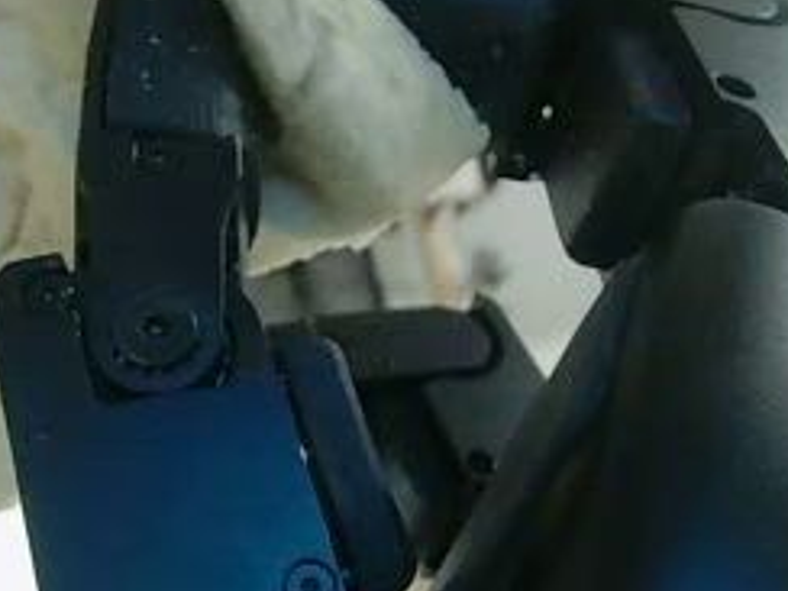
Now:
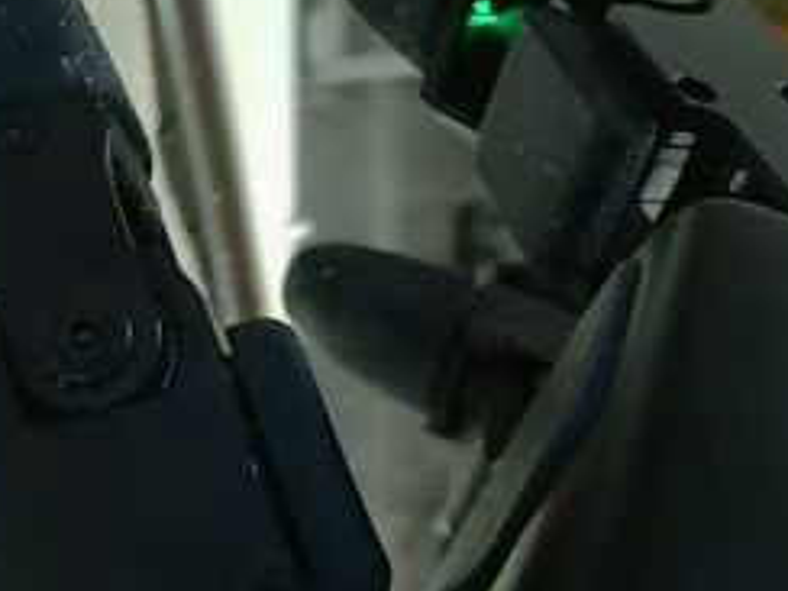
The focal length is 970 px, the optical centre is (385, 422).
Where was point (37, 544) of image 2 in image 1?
on the gripper
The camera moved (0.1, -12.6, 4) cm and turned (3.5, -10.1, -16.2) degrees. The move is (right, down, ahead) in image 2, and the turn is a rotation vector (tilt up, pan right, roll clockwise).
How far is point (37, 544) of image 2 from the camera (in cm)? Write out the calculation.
Same point in image 1: it moves with the camera, so can't triangulate
Depth by eye ~ 7.1 cm
